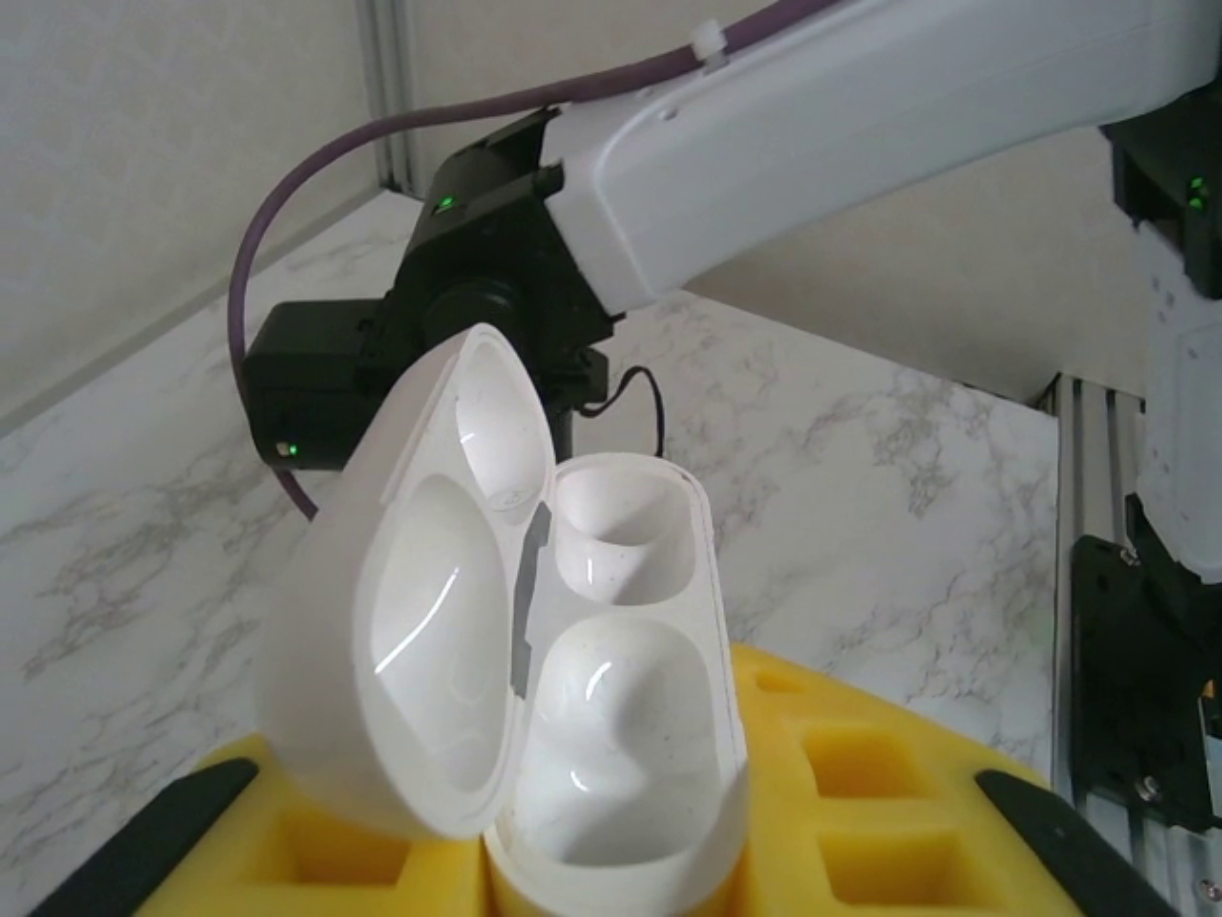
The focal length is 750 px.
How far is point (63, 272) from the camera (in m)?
0.55
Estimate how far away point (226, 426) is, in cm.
54.1
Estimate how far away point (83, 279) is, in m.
0.57
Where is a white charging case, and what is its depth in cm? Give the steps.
Position in the image: (493, 654)
Opposite edges: (319, 513), (745, 771)
Span in the image = sqrt((745 - 319)^2 + (771 - 513)^2) = 498 px
Physical span: about 4.0 cm
Distance = focal length * physical span / span in the image = 750 * 4.0 / 498 = 6.0 cm
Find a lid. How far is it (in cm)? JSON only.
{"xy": [392, 667], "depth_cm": 5.2}
